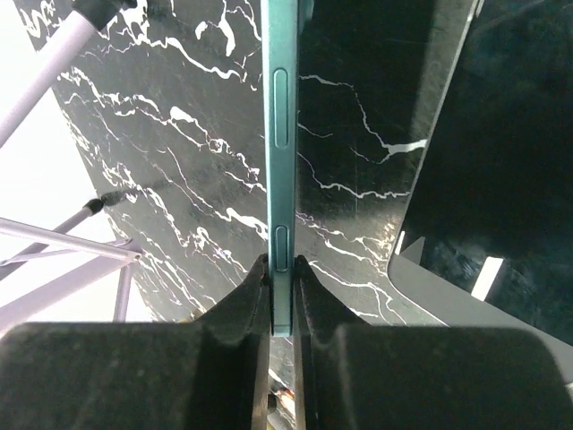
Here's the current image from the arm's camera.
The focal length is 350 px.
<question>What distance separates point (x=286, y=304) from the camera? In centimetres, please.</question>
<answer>11.8 cm.</answer>
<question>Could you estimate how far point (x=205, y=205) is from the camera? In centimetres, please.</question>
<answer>25.7 cm.</answer>
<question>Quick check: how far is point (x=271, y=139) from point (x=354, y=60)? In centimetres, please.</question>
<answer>5.1 cm.</answer>
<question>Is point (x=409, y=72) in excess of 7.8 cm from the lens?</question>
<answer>Yes.</answer>
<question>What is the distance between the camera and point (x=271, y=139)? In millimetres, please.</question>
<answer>93 mm.</answer>
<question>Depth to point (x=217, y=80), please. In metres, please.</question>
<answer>0.179 m.</answer>
